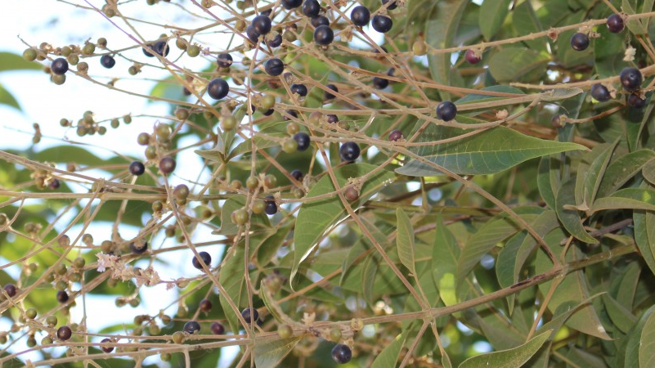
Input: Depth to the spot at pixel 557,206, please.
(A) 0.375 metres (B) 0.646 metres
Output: B
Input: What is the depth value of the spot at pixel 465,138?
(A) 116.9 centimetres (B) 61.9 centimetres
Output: B
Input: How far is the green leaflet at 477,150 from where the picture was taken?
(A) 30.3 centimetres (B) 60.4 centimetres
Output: B
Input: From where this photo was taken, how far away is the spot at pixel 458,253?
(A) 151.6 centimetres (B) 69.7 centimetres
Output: B
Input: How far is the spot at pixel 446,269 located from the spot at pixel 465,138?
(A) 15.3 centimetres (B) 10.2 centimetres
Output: B
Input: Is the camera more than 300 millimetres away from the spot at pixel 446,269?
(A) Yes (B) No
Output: A
